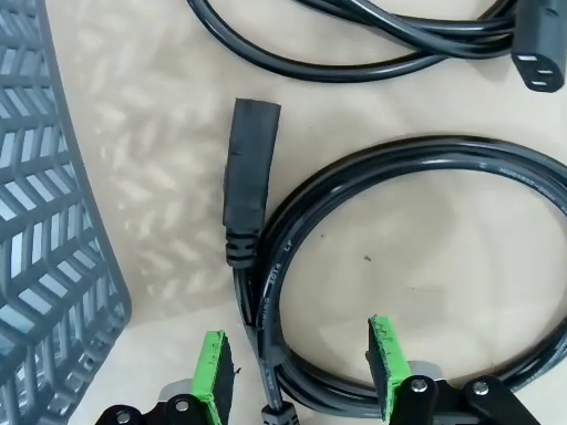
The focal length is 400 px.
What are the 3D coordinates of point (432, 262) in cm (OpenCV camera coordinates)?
(6.0, 2.0, 15.4)

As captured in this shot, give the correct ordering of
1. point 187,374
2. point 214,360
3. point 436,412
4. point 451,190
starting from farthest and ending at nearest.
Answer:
point 187,374
point 451,190
point 214,360
point 436,412

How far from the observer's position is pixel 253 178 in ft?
0.430

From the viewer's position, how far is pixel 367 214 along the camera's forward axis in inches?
5.95

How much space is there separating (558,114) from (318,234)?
0.111 meters

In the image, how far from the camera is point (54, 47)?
14.4 cm

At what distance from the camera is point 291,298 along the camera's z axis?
0.164 m

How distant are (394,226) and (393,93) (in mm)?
51

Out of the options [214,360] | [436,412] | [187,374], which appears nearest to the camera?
[436,412]

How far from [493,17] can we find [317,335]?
0.148 m

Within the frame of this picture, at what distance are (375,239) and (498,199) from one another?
5.3cm

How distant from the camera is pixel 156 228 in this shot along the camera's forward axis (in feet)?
0.529

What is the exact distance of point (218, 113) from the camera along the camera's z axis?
146mm

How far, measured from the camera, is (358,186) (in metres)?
0.141

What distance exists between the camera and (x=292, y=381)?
0.164 metres

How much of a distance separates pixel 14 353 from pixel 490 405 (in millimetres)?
129

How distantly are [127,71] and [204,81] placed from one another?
0.107 feet

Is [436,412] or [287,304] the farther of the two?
[287,304]

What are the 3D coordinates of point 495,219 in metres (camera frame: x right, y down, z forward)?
(0.085, 0.003, 0.146)

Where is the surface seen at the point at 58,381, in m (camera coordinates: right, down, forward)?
(-0.073, 0.054, 0.107)

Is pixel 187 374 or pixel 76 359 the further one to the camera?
pixel 187 374

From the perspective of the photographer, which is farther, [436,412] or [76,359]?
[76,359]

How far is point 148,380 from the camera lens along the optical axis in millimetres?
185
